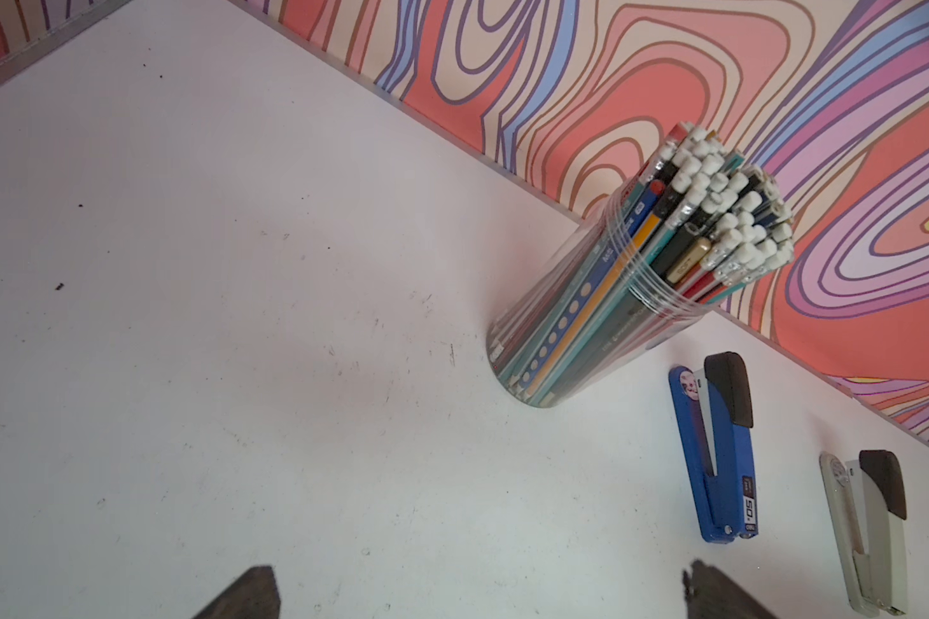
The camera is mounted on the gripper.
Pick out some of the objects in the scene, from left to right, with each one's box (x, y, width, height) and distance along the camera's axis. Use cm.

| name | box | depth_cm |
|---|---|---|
| clear plastic pencil cup | [486, 177, 224, 231] | 23.9 |
| blue stapler | [669, 352, 90, 191] | 37.5 |
| gray stapler | [820, 450, 87, 167] | 41.0 |

